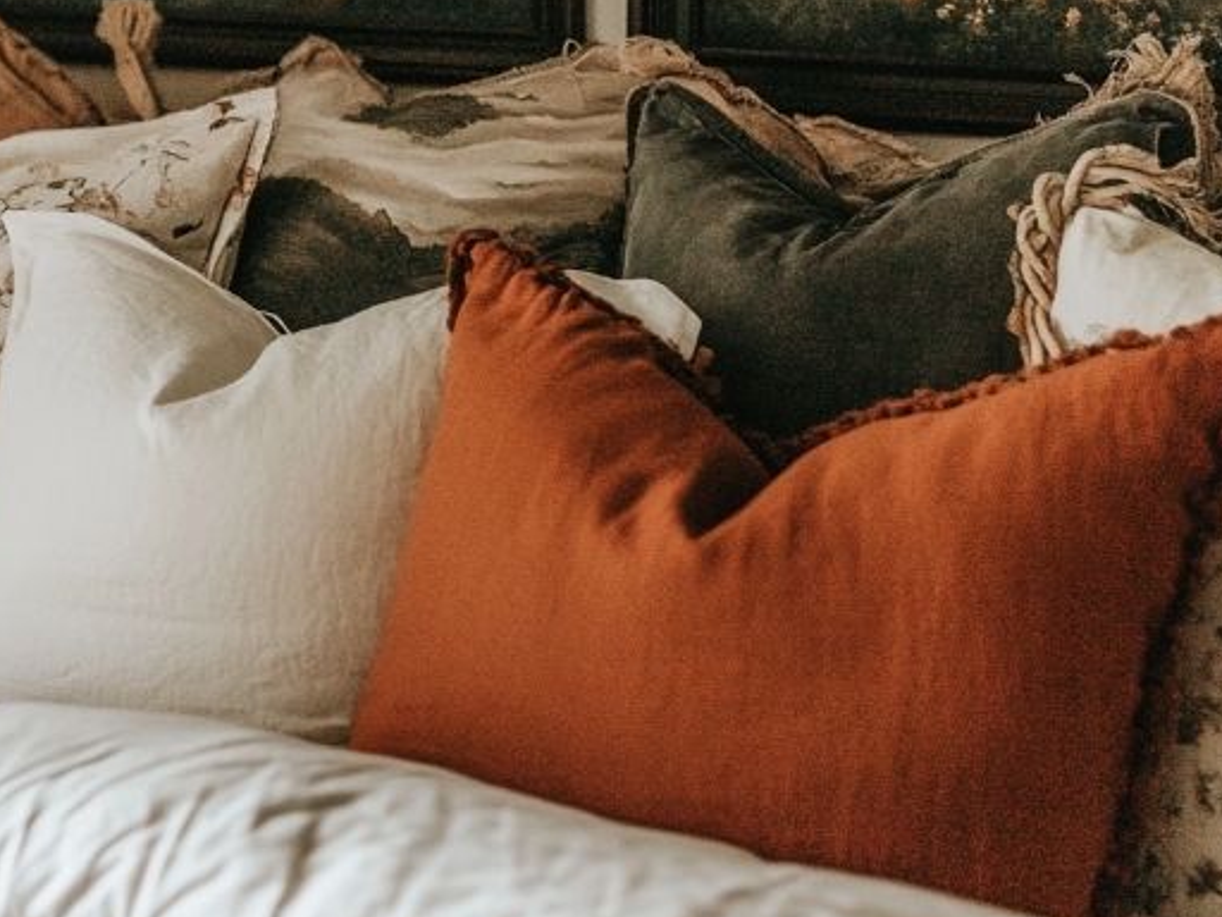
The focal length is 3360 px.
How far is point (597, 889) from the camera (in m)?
1.789
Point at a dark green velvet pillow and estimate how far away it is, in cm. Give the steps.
Position in the image: (848, 263)
Edge pixels: (628, 273), (1192, 154)
Size in pixels = √((1192 - 628)² + (273 - 154)²) = 576 px
Physical size ≈ 38.5 cm
Depth = focal length · physical size / size in pixels = 3360 · 38.5 / 576 = 224.6 cm
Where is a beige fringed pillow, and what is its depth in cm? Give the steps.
Position in the image: (449, 163)
Edge pixels: (256, 199), (879, 134)
Size in pixels = √((879 - 256)² + (199 - 134)²) = 626 px
Physical size ≈ 46.7 cm
Depth = focal length · physical size / size in pixels = 3360 · 46.7 / 626 = 250.7 cm
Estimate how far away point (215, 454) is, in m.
2.175
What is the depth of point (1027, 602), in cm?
188.4
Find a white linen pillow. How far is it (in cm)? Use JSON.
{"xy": [199, 488], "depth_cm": 216.7}
